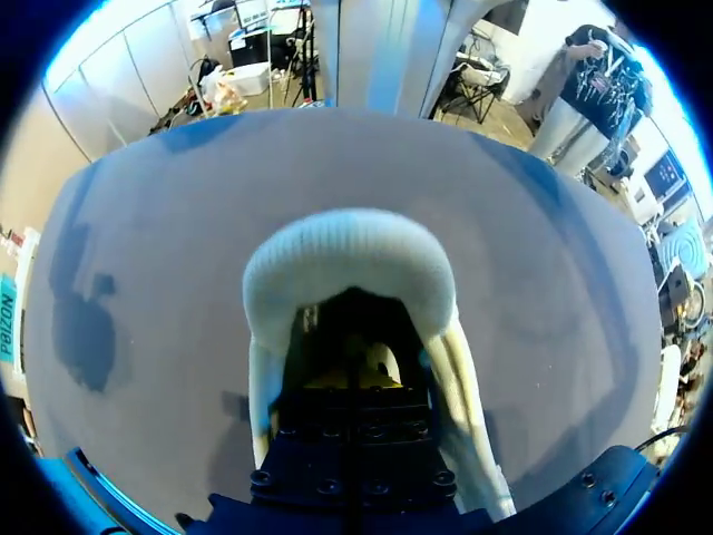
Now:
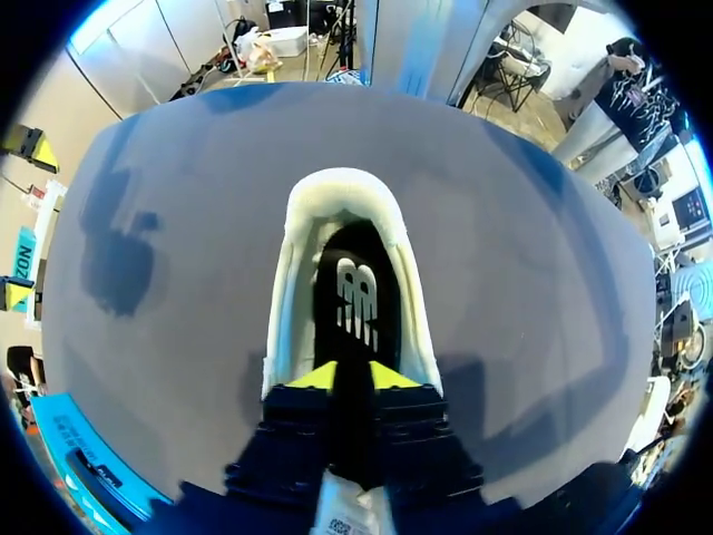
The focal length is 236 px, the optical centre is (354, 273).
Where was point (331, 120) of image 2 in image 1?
[304, 148]
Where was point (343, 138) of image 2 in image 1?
[319, 166]
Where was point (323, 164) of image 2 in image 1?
[300, 198]
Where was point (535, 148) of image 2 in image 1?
[520, 154]
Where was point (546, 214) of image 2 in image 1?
[545, 221]
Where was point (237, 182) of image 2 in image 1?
[204, 227]
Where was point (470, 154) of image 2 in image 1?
[460, 169]
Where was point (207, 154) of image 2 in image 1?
[171, 197]
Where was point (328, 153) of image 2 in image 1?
[303, 184]
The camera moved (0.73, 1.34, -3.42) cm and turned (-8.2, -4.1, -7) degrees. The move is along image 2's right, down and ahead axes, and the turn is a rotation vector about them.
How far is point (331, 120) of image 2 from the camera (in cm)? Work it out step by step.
In image 1: (304, 148)
Lens distortion: too large to triangulate
Depth ≈ 23.0 cm
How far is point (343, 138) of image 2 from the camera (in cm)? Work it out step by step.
In image 1: (319, 166)
Lens distortion: too large to triangulate
Depth ≈ 22.5 cm
